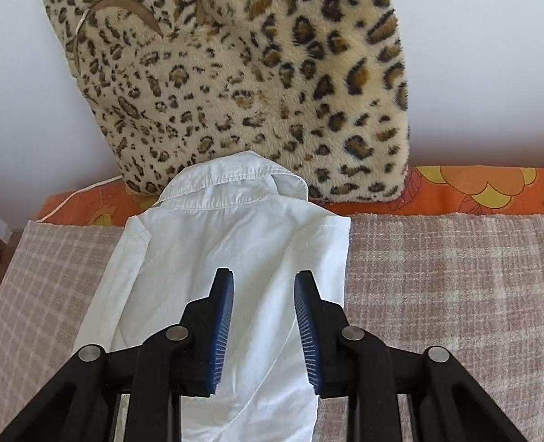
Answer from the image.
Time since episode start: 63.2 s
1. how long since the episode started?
It has been 63.2 s since the episode started.
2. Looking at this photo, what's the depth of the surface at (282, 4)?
approximately 6.9 inches
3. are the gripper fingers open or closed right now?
open
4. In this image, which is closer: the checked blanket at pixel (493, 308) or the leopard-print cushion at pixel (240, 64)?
the checked blanket
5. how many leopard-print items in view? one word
One
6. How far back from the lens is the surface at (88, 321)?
approximately 10.3 inches
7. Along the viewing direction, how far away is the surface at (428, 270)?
approximately 8.5 inches
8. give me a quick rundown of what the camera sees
A white garment or cloth is lying on a brownish checked fabric, with a black two-fingered gripper over it. Behind it is a leopard-print cushion, with some orange patterned fabric showing at its base. The background is a plain pale wall.
